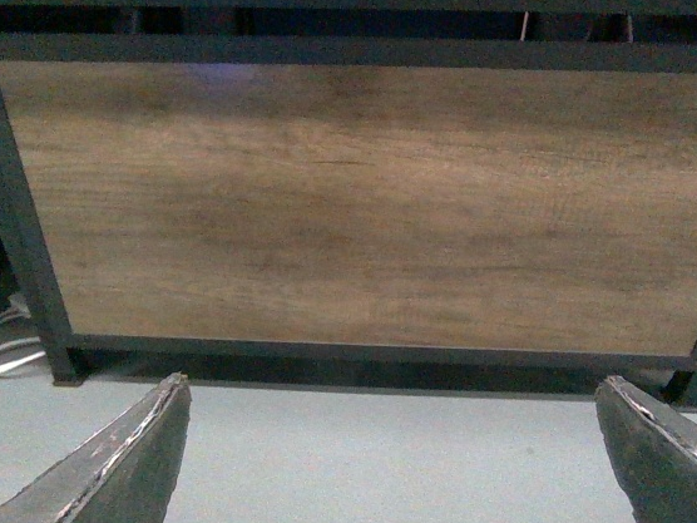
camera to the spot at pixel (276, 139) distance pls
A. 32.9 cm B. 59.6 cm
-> B
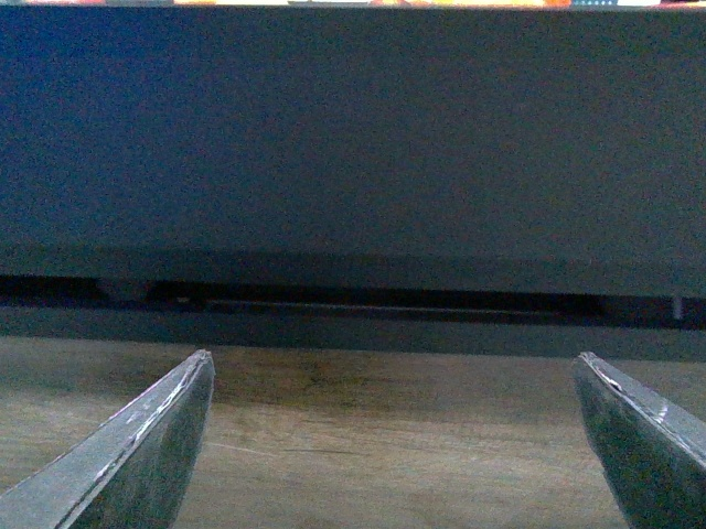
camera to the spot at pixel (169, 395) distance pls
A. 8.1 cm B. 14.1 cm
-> A
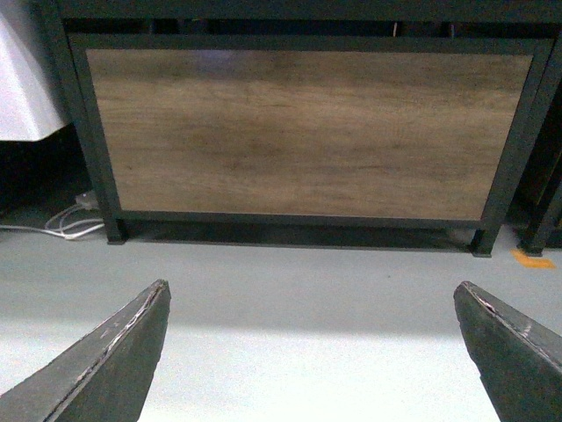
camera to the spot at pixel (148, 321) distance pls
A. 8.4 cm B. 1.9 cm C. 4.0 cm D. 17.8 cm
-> A
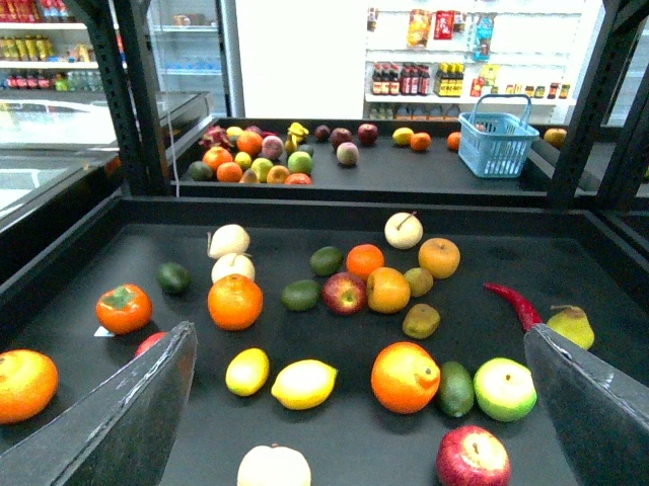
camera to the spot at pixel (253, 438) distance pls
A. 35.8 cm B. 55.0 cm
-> B
